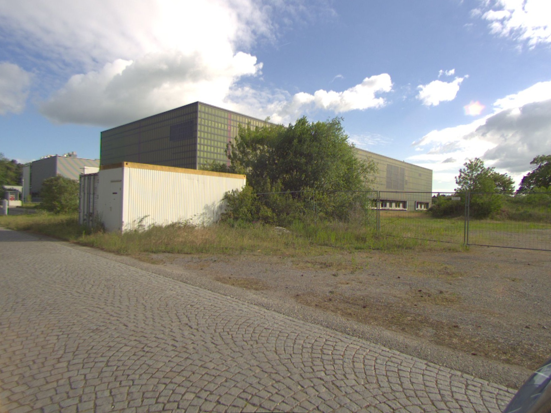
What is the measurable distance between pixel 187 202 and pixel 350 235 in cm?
686

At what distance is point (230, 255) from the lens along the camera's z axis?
9084 millimetres

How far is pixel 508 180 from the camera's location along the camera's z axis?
66.7 m

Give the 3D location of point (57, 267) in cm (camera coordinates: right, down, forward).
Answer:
(-467, 125, 726)

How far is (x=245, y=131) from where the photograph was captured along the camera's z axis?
73.6 ft

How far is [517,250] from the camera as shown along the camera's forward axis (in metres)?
11.6

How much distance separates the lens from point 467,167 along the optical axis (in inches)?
1819

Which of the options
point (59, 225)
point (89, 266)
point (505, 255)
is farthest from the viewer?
point (59, 225)

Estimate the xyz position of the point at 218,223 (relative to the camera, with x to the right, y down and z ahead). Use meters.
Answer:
(-2.63, 0.74, 15.65)

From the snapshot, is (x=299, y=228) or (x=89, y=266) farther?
(x=299, y=228)

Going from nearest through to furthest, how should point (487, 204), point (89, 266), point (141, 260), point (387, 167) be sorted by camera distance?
point (89, 266)
point (141, 260)
point (487, 204)
point (387, 167)

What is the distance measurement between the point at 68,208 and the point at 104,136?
22253 millimetres

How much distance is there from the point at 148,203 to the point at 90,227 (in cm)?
243

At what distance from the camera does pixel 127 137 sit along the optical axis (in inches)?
1613

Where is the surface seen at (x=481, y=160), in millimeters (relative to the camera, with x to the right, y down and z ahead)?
(26949, -5808, 45087)

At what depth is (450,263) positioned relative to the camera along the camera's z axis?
9024mm

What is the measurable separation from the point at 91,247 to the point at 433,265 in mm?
9837

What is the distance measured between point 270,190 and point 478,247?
368 inches

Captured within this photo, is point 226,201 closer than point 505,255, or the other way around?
point 505,255

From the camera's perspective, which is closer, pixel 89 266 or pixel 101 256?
pixel 89 266

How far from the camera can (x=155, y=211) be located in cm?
1343

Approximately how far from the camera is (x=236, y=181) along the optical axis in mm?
16481

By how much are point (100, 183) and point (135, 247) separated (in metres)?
5.60
